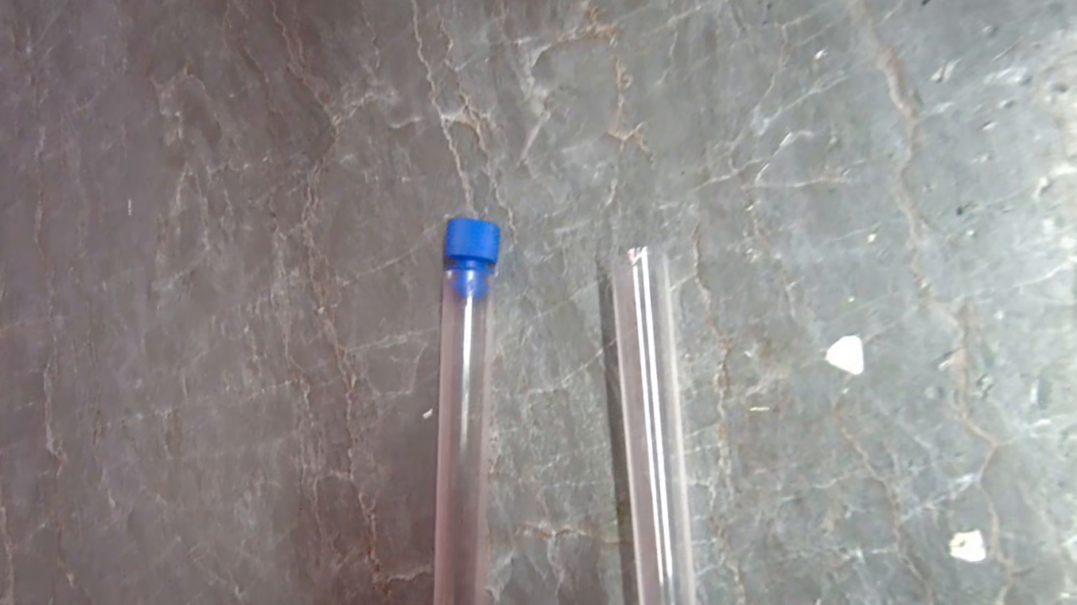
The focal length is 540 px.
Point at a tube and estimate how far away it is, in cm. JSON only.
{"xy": [640, 279], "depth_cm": 15.1}
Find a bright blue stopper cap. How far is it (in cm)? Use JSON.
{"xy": [471, 246], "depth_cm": 15.2}
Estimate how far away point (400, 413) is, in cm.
17.3
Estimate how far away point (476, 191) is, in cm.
16.9
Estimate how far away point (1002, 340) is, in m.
0.124
